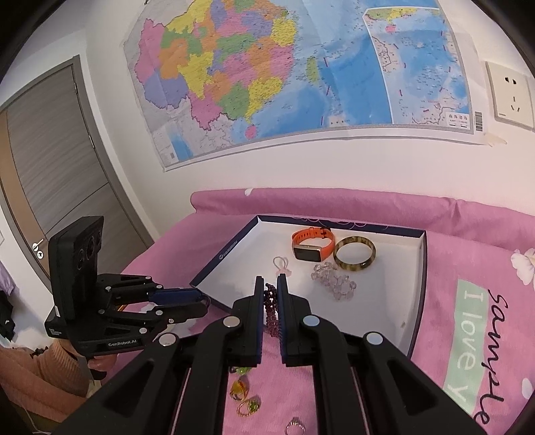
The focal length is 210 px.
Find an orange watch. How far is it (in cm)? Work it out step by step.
Location: (307, 253)
Edge pixels: (292, 244), (334, 244)
Apparent size = 334 - 292 = 42 px
Real size ≈ 6.1 cm
Depth = focal length * real size / apparent size = 210 * 6.1 / 42 = 30.5 cm
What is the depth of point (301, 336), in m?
0.070
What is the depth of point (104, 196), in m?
1.064
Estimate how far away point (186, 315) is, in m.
0.176
